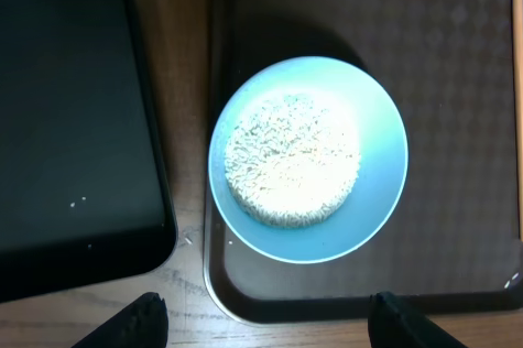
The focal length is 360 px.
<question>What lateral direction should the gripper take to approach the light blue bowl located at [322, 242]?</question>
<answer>Right</answer>
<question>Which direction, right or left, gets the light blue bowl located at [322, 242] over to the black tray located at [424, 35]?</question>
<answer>Right</answer>
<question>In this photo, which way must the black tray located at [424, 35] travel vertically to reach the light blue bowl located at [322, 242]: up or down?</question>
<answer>Down</answer>
